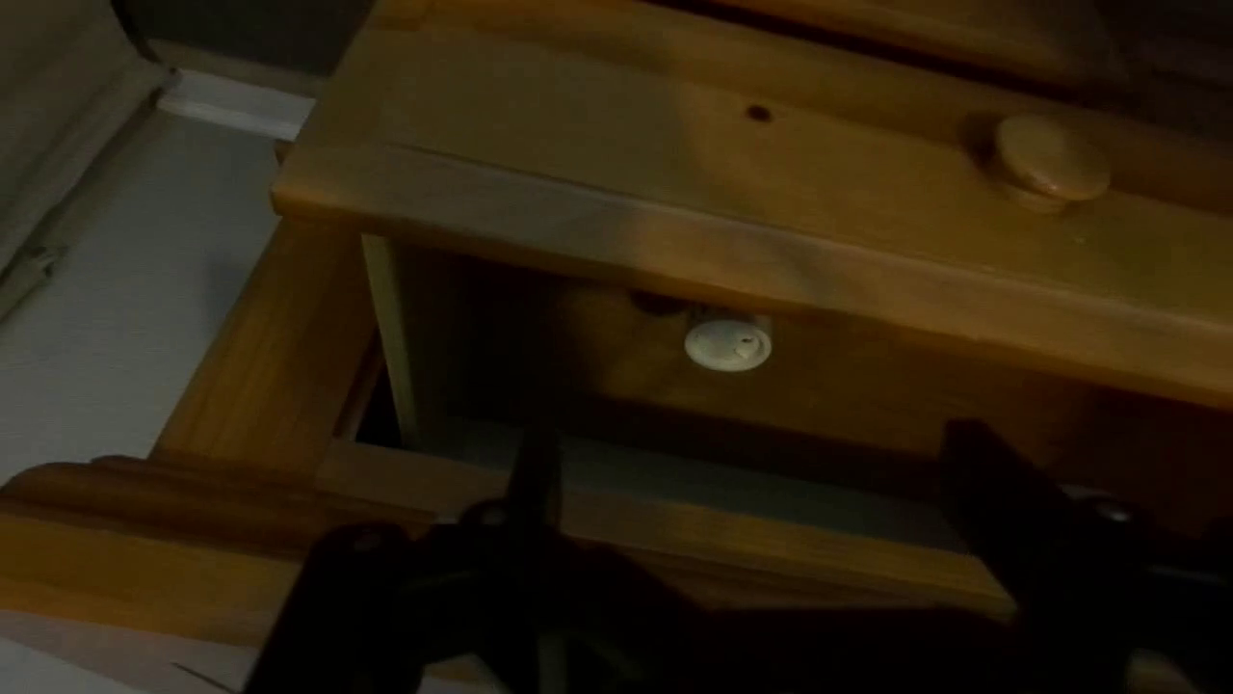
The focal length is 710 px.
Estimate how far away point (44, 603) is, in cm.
26.0
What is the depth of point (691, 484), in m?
0.592
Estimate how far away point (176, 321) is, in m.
0.845
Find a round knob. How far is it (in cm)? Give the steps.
Pixel: (1051, 170)
Edges: (994, 163), (1108, 163)
Size in pixels = 1108 − 994 = 114 px
True size ≈ 4.4 cm
Distance = focal length × true size / size in pixels = 710 × 4.4 / 114 = 27.4 cm
